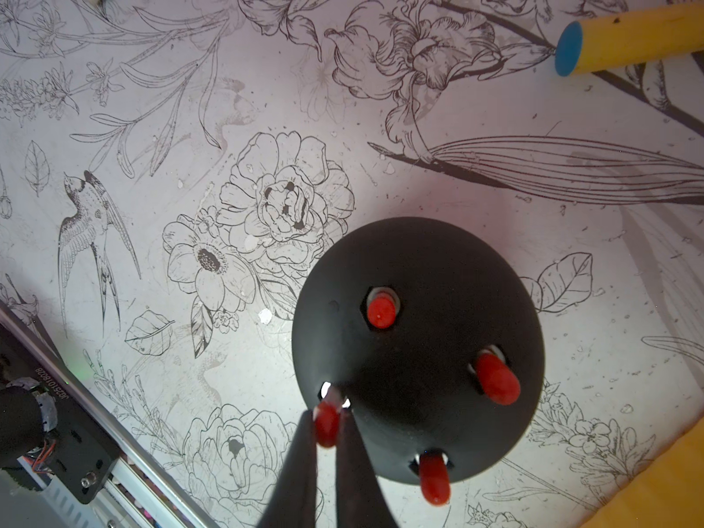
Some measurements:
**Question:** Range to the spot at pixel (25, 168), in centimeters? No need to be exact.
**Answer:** around 26 cm

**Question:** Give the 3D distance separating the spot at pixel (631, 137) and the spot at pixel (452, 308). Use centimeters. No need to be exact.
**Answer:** around 17 cm

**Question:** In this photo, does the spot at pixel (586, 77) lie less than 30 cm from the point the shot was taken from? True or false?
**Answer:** true

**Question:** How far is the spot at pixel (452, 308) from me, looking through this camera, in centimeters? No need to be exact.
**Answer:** around 11 cm

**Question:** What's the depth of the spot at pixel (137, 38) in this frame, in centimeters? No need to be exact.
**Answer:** around 23 cm

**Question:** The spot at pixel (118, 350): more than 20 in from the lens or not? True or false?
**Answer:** false

